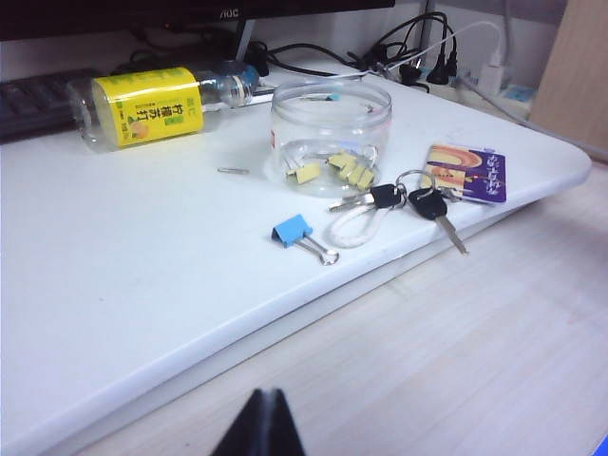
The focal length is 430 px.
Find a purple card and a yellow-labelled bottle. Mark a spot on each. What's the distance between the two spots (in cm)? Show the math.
Purple card: at (467, 173), depth: about 38.6 cm
Yellow-labelled bottle: at (153, 95), depth: about 39.2 cm
Offset across the image: about 29.1 cm
Depth offset = 39.2 - 38.6 = 0.6 cm
Distance = sqrt(offset across the image^2 + depth offset^2) = sqrt(29.1^2 + 0.6^2) = 29.1 cm
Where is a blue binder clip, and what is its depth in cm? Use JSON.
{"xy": [293, 231], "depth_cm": 29.6}
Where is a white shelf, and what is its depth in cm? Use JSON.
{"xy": [115, 286], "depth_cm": 25.4}
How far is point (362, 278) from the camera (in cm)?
30.7
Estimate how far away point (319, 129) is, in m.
0.32
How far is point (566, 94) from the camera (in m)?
0.58
